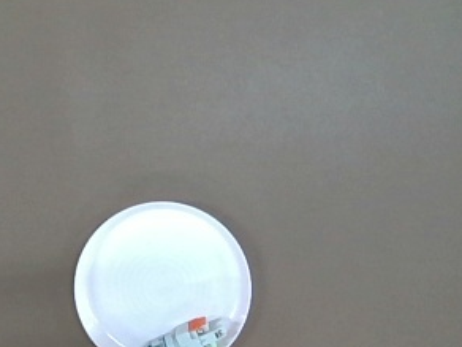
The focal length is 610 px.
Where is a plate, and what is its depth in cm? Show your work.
Location: (162, 268)
Edges: (75, 288), (250, 288)
Apparent span = 250 - 75 = 175 px
Real span ≈ 18.5 cm
Distance from the camera = focal length × real span / apparent span = 610 × 18.5 / 175 = 64.5 cm
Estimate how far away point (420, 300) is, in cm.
65.0
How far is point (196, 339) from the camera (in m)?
0.628
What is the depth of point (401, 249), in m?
0.643
